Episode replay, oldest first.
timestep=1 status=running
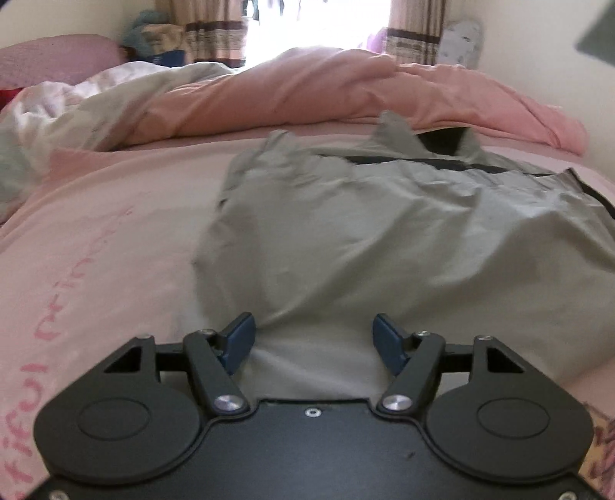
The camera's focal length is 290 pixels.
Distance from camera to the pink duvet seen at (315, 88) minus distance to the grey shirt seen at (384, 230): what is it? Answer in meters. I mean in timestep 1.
0.310m
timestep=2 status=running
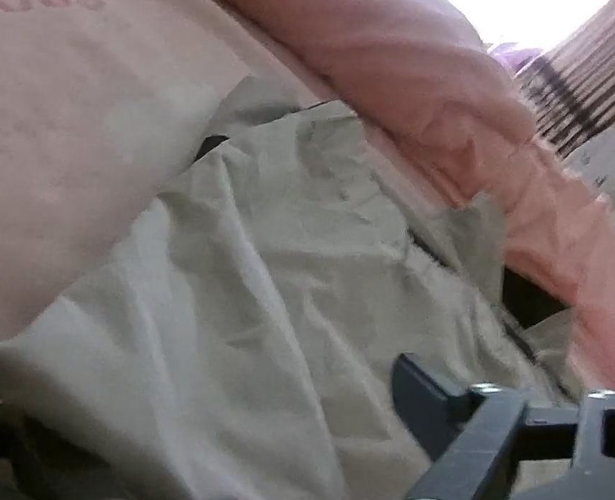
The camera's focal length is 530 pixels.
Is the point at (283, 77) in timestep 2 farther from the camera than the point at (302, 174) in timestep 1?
Yes
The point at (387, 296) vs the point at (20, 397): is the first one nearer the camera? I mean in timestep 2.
No
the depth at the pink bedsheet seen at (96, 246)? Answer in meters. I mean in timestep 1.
0.219m
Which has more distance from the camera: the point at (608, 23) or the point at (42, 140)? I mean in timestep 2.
The point at (608, 23)
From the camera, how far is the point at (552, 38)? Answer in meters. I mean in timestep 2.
2.209m
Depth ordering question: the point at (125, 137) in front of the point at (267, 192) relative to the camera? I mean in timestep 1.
No
